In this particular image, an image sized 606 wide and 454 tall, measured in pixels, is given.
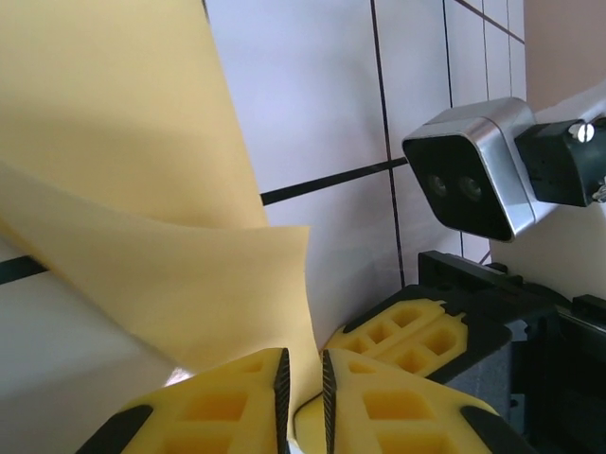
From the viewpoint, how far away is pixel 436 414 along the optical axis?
0.062 m

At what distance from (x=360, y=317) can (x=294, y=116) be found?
81mm

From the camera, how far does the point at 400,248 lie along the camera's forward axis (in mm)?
194

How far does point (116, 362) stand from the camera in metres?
0.084

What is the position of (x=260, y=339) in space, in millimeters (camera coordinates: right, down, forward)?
(-12, 33, 114)

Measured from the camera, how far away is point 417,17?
0.685 ft

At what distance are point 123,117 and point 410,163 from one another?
103 mm

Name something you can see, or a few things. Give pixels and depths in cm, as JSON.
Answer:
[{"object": "sheet", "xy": [124, 142], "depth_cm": 8.5}]

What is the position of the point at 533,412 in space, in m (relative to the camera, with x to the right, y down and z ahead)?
(0.077, 0.061, 0.123)

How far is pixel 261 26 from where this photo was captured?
11.7cm

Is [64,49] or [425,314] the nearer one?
[64,49]

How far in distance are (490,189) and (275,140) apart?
0.069m

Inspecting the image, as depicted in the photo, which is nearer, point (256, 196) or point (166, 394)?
point (166, 394)

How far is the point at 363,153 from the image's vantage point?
0.542ft

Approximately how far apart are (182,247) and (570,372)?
4.92 inches

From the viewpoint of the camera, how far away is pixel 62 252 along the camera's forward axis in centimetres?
7.5

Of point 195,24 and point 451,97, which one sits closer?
point 195,24

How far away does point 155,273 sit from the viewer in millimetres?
90
